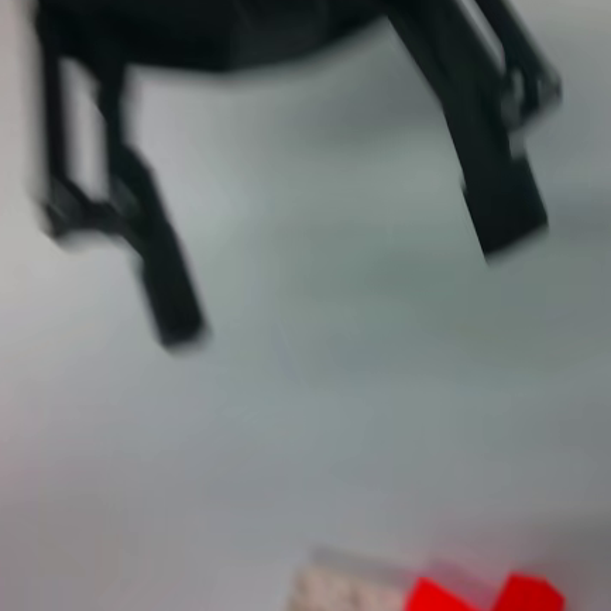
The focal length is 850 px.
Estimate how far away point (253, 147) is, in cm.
30.4
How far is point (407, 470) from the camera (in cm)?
24.7
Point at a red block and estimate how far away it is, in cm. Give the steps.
Location: (529, 600)
Opposite edges: (498, 598), (563, 598)
Apparent size = 563 - 498 = 65 px
Real size ~ 1.6 cm
Depth = focal length * real size / apparent size = 850 * 1.6 / 65 = 20.9 cm
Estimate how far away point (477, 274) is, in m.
0.276
